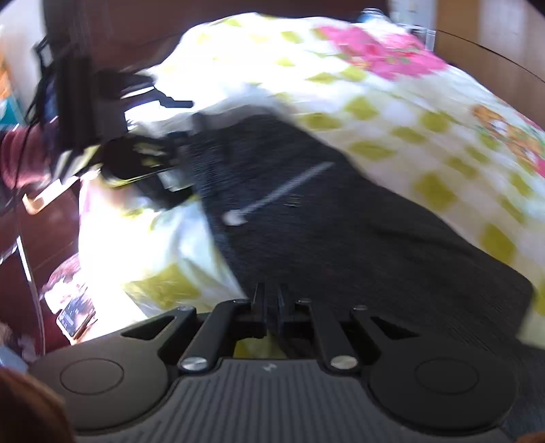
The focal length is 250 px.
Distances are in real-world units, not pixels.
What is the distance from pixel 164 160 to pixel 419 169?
0.308m

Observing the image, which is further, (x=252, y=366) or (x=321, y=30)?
(x=321, y=30)

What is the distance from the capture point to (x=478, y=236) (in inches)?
8.27

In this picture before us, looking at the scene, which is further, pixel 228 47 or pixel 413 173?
pixel 228 47

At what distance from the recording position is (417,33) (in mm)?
1030

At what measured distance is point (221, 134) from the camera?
0.278m

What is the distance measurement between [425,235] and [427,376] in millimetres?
195

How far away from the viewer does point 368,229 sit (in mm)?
217

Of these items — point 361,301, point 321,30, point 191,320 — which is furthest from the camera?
point 321,30

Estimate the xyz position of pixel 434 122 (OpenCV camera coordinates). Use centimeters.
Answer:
(33.1, -21.1, 39.5)

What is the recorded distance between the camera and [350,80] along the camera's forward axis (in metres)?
0.462

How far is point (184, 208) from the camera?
0.267 m

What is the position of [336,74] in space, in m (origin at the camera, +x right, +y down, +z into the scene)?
(0.148, -0.335, 0.468)

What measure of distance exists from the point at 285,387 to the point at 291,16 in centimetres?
107.5

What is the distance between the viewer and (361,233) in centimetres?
21.5

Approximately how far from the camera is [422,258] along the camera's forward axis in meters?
0.192

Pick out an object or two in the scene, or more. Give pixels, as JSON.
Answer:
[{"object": "pants", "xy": [341, 231]}]

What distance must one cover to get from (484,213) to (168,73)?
0.669 metres
